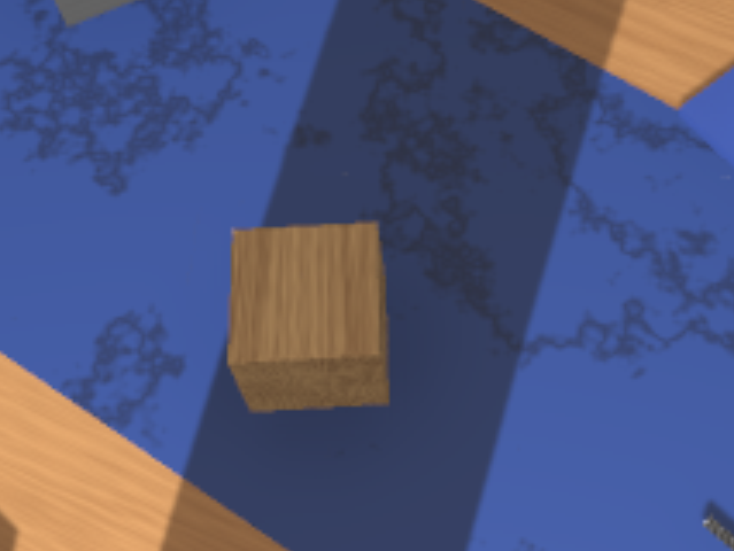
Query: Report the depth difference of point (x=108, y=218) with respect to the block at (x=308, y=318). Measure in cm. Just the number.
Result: 7.5
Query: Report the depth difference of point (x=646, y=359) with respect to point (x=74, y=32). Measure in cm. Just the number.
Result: -7.9
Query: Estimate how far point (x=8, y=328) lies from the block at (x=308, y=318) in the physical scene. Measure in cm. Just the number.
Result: 12.1
